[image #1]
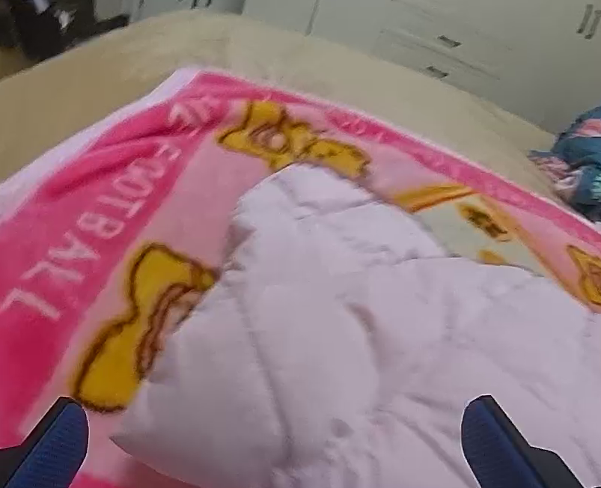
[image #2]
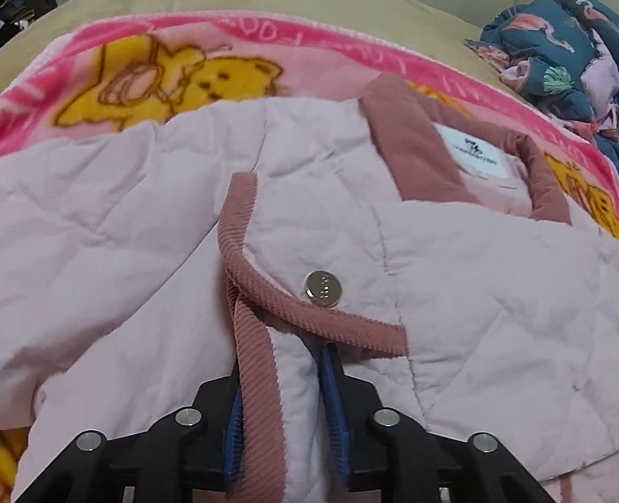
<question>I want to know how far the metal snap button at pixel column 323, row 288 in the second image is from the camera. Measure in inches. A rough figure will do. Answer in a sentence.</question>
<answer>The depth of the metal snap button at pixel column 323, row 288 in the second image is 5 inches.</answer>
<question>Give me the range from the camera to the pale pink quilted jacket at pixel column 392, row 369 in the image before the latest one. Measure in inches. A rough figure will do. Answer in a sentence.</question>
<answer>The distance from the camera to the pale pink quilted jacket at pixel column 392, row 369 in the image before the latest one comes out to 9 inches.</answer>
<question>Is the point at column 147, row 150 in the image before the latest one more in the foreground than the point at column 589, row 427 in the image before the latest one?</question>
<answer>No.</answer>
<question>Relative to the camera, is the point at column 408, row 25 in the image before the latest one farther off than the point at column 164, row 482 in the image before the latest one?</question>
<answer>Yes.</answer>
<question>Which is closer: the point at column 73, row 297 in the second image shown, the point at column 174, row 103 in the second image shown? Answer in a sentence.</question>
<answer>Of the point at column 73, row 297 in the second image shown and the point at column 174, row 103 in the second image shown, nearest the camera position is the point at column 73, row 297 in the second image shown.</answer>
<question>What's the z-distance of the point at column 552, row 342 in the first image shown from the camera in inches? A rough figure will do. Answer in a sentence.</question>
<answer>The point at column 552, row 342 in the first image shown appears at a camera distance of 11 inches.</answer>
